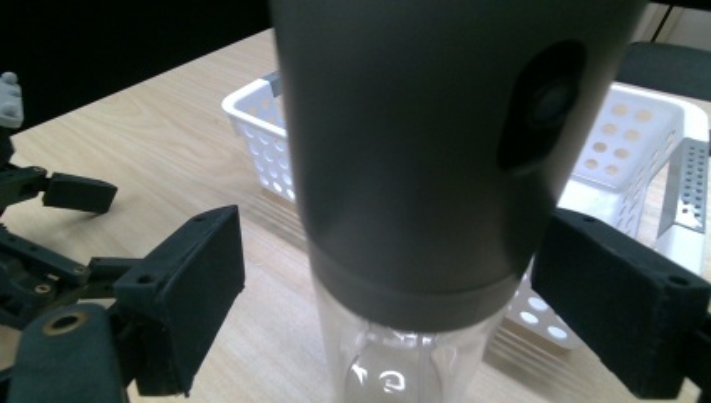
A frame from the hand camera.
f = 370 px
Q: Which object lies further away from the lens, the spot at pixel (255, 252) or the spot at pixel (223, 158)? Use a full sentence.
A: Of the two, the spot at pixel (255, 252) and the spot at pixel (223, 158), the farther is the spot at pixel (223, 158).
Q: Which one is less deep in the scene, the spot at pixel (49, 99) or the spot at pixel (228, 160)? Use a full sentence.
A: In the depth comparison of the spot at pixel (49, 99) and the spot at pixel (228, 160), the closer one is the spot at pixel (228, 160).
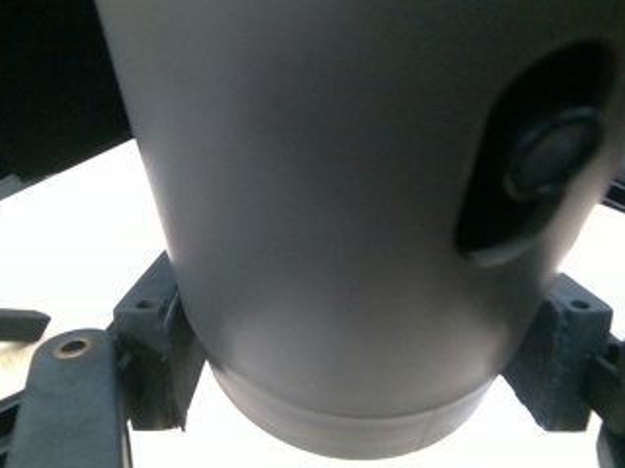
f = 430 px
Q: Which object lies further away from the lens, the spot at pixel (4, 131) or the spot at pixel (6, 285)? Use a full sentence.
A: Of the two, the spot at pixel (4, 131) and the spot at pixel (6, 285), the farther is the spot at pixel (4, 131).
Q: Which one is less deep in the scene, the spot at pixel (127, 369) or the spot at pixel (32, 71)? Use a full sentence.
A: In the depth comparison of the spot at pixel (127, 369) and the spot at pixel (32, 71), the closer one is the spot at pixel (127, 369).
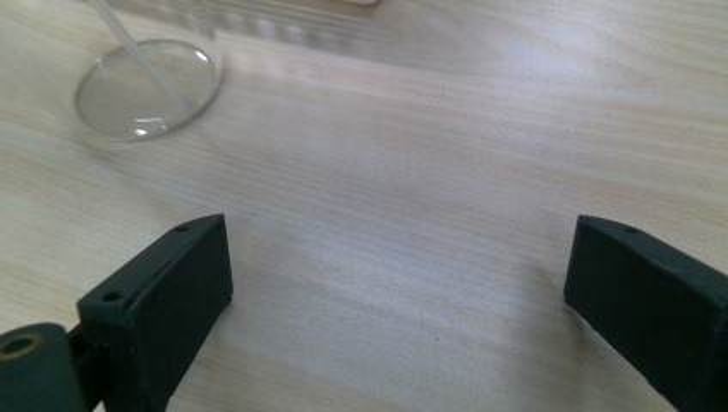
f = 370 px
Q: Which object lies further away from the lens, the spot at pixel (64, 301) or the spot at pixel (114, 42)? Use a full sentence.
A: Of the two, the spot at pixel (64, 301) and the spot at pixel (114, 42), the farther is the spot at pixel (114, 42).
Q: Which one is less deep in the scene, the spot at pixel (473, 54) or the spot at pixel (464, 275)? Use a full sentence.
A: In the depth comparison of the spot at pixel (473, 54) and the spot at pixel (464, 275), the closer one is the spot at pixel (464, 275).
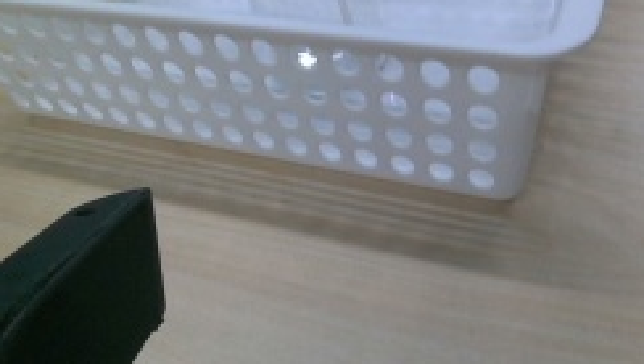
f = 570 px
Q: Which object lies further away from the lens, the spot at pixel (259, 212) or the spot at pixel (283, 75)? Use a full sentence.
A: Of the two, the spot at pixel (259, 212) and the spot at pixel (283, 75), the farther is the spot at pixel (259, 212).
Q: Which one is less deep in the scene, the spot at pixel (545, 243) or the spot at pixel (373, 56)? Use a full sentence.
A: In the depth comparison of the spot at pixel (545, 243) and the spot at pixel (373, 56), the closer one is the spot at pixel (373, 56).
